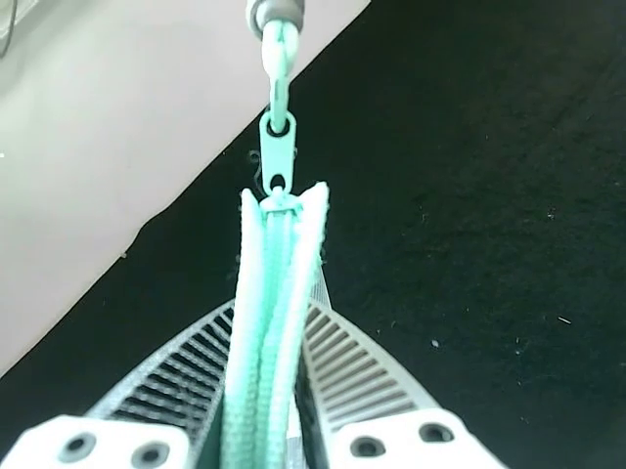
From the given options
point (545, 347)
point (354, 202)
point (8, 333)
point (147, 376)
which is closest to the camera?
point (147, 376)

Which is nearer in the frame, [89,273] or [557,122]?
[557,122]

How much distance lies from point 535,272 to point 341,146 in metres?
0.256

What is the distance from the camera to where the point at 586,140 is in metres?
0.370

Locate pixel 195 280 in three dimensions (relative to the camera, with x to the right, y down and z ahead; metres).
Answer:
(-0.141, 0.056, 0.529)

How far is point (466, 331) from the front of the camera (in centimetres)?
34.1

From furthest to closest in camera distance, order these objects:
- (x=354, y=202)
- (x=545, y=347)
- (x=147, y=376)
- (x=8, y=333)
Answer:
(x=8, y=333) > (x=354, y=202) > (x=545, y=347) > (x=147, y=376)

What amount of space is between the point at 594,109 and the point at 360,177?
0.710 ft

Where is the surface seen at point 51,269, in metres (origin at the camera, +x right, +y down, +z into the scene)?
(-0.358, 0.048, 0.606)

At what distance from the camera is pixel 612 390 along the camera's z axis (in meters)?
0.280

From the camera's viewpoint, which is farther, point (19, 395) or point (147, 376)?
point (19, 395)

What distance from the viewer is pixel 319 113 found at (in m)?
0.557

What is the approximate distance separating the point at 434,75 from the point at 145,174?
1.252 feet

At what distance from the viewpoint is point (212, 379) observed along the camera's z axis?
0.323 ft

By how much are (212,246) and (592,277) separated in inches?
15.48

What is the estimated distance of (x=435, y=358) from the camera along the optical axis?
342mm

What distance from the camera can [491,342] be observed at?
0.328m

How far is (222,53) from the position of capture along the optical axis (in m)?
0.544

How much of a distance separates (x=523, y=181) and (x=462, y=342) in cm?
15.0

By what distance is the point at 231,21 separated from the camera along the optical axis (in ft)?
1.729

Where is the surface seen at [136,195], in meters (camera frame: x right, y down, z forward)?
(-0.238, -0.052, 0.597)

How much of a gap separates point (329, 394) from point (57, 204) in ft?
1.870

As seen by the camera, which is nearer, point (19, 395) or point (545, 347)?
point (545, 347)
